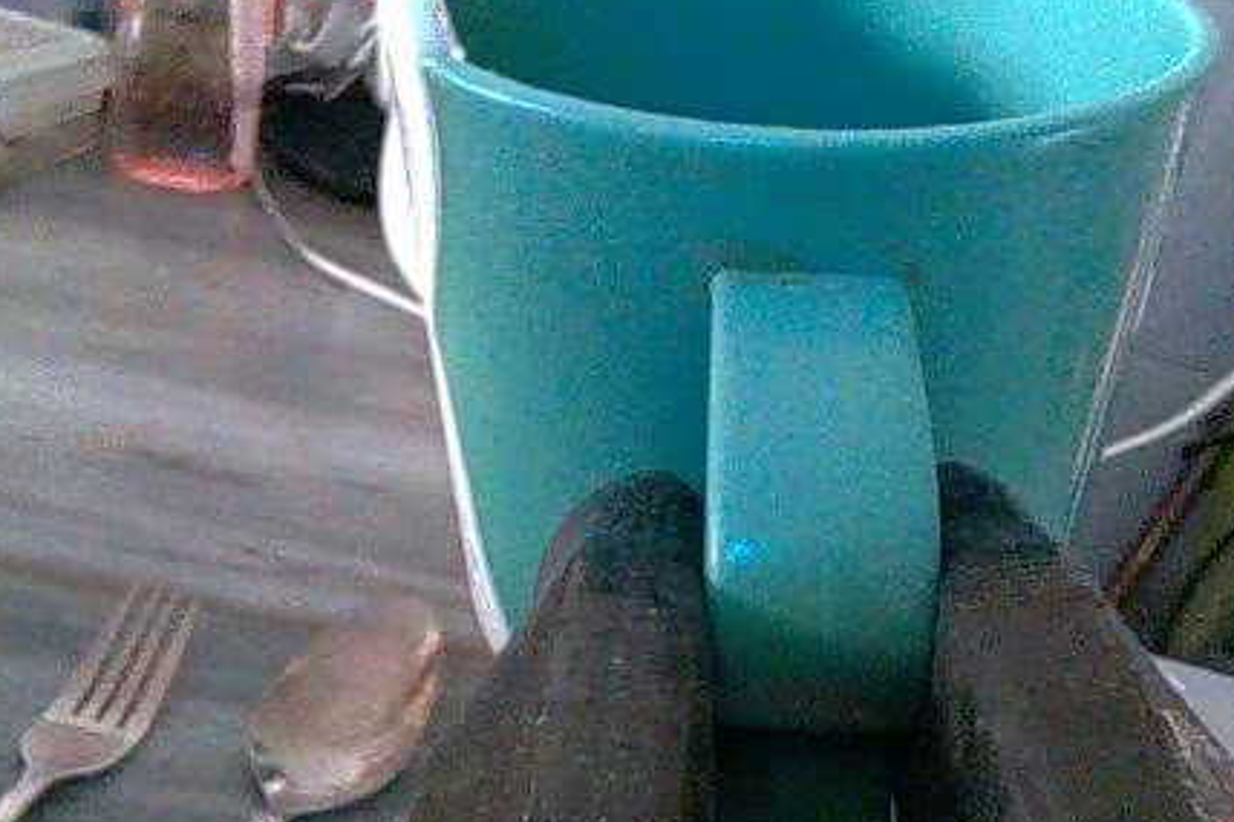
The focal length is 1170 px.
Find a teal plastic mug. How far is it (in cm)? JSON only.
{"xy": [788, 197], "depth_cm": 8.7}
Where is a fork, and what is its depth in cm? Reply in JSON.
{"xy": [90, 728], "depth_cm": 27.6}
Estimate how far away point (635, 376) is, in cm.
10.0
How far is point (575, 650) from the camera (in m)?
0.068
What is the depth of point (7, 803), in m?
0.250
